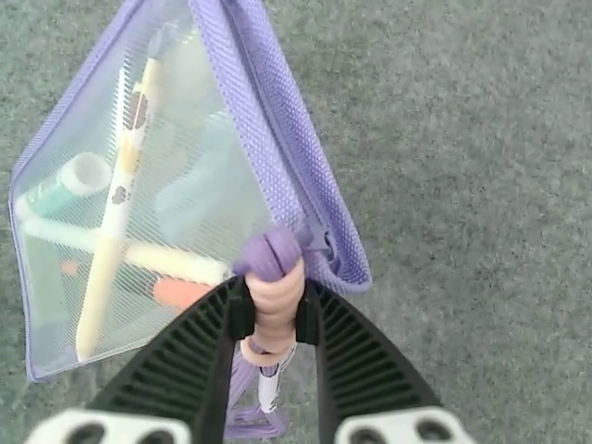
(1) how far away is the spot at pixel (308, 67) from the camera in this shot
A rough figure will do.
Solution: around 309 mm
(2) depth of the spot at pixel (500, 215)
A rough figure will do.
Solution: around 304 mm
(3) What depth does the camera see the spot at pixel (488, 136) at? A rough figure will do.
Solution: around 314 mm
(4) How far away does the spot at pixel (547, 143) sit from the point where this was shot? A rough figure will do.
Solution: around 318 mm
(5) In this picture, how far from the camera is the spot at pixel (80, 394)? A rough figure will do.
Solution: around 254 mm
